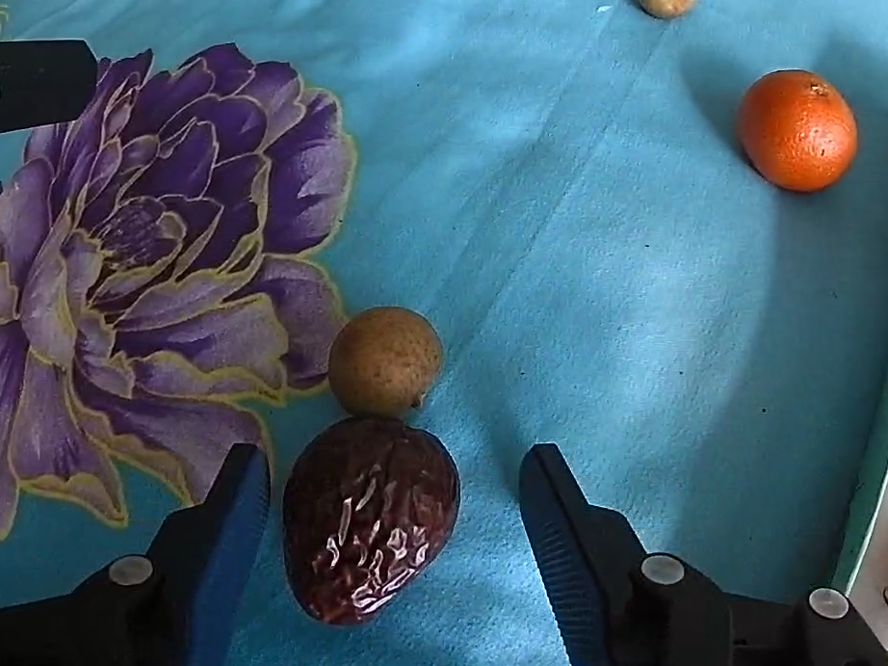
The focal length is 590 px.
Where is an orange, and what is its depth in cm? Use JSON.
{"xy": [797, 131], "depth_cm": 13.0}
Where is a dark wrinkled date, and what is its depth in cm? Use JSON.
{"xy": [369, 521], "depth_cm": 10.4}
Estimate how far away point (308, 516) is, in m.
0.109
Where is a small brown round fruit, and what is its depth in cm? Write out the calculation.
Position in the image: (385, 362)
Endpoints: (329, 358), (442, 365)
Size in the image = sqrt((442 - 329)^2 + (365 - 358)^2) = 113 px
Actual size: about 2.5 cm
Depth = focal length * actual size / size in the image = 590 * 2.5 / 113 = 13.1 cm
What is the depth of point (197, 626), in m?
0.070
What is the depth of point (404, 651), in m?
0.113
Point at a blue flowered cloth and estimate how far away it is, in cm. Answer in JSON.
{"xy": [537, 242], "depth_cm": 15.2}
